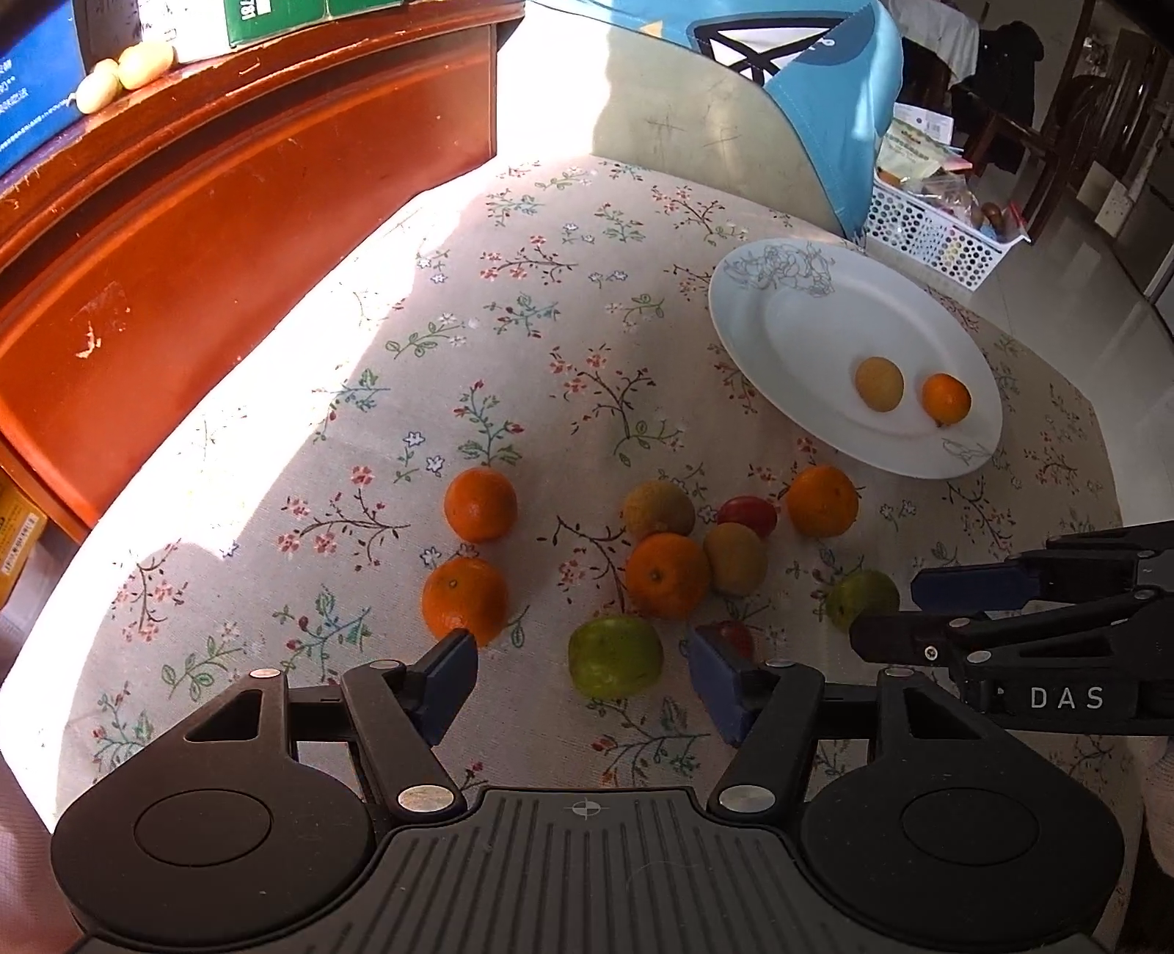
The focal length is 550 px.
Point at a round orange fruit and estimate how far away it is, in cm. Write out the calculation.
Pixel: (478, 498)
Edge pixels: (445, 516), (515, 493)
Size in the image = sqrt((515 - 445)**2 + (516 - 493)**2) = 74 px
Physical size ~ 2.9 cm
Distance = focal length * physical size / size in the image = 550 * 2.9 / 74 = 21.6 cm
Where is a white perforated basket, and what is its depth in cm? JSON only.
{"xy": [902, 223], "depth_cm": 99.3}
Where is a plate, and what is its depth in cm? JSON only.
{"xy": [800, 312], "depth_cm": 31.3}
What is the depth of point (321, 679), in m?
0.18
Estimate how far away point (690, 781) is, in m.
0.17
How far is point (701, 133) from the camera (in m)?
0.36
